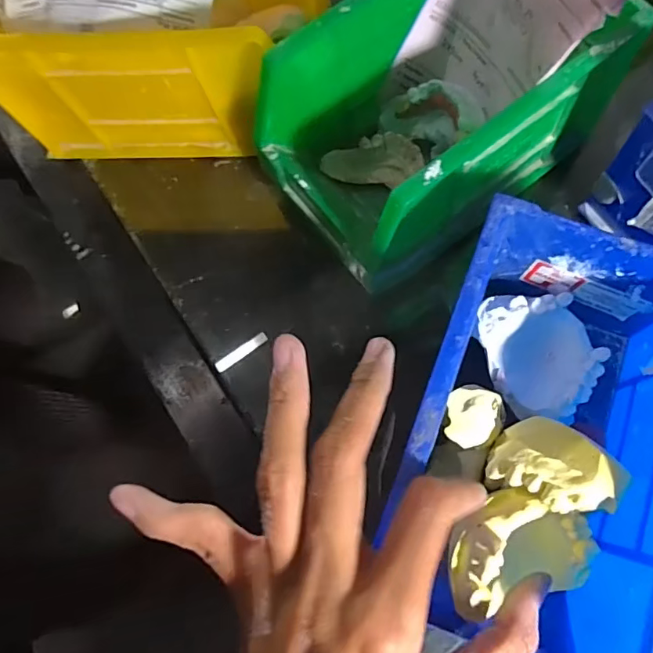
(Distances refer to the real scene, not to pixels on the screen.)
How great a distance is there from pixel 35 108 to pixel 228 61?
118 millimetres

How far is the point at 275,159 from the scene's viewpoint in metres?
0.272

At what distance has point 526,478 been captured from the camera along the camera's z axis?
19.3 centimetres

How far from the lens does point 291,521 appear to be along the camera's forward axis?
163 millimetres

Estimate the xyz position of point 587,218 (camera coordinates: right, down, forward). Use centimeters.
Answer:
(14.8, -6.1, 27.8)

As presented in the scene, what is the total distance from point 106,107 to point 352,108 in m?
0.134

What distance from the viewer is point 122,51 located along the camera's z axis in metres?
0.259

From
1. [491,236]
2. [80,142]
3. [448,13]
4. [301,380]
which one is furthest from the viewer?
[80,142]

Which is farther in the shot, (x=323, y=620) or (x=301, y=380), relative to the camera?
(x=301, y=380)

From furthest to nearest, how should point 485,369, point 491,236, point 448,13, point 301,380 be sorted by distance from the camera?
point 448,13 > point 485,369 > point 491,236 > point 301,380

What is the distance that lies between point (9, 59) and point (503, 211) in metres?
0.245

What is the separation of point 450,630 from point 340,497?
3.47 inches

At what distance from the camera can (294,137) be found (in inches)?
11.11

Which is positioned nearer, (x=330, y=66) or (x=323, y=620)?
(x=323, y=620)

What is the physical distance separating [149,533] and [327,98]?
21.9cm

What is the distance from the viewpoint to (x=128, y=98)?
288 mm

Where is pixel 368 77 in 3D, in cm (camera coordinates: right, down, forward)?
(2.4, -13.4, 27.7)

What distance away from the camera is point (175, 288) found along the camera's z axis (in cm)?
30.8

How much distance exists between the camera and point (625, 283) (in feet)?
0.691

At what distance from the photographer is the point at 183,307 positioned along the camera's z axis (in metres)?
0.302

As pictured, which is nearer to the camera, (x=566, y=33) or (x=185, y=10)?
(x=566, y=33)

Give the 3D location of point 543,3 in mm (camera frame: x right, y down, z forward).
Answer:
(95, -141, 217)

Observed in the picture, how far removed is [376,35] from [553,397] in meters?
0.197
